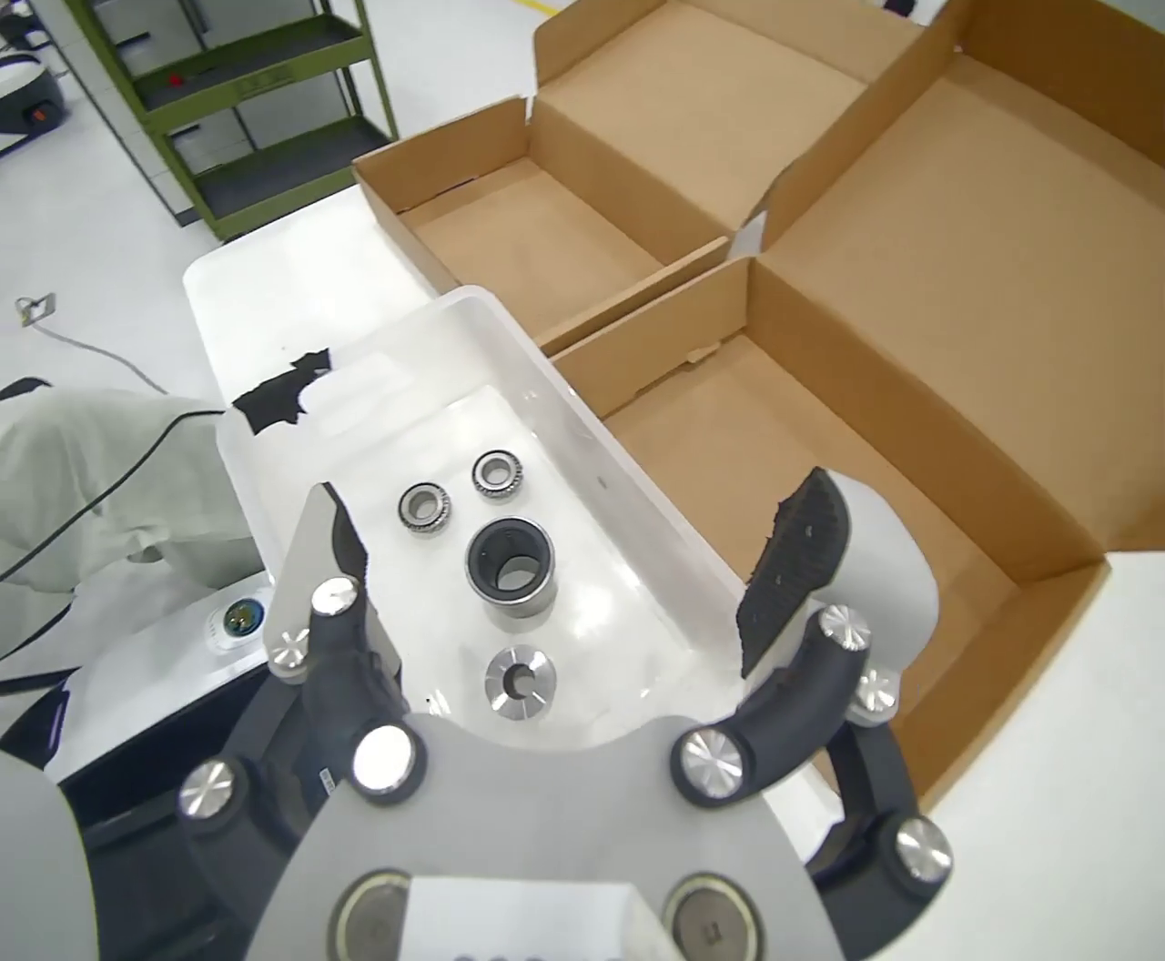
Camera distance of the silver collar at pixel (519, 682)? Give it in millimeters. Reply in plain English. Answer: The silver collar at pixel (519, 682) appears at a camera distance of 243 millimeters.
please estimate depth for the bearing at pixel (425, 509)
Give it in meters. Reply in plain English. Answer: The range from the camera to the bearing at pixel (425, 509) is 0.33 meters.
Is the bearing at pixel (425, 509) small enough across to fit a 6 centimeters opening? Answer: Yes.
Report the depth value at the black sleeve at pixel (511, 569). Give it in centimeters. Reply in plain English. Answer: The black sleeve at pixel (511, 569) sits 30 centimeters from the camera.
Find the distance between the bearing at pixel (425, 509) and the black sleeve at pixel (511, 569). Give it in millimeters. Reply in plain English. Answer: The direct distance between the bearing at pixel (425, 509) and the black sleeve at pixel (511, 569) works out to 85 millimeters.
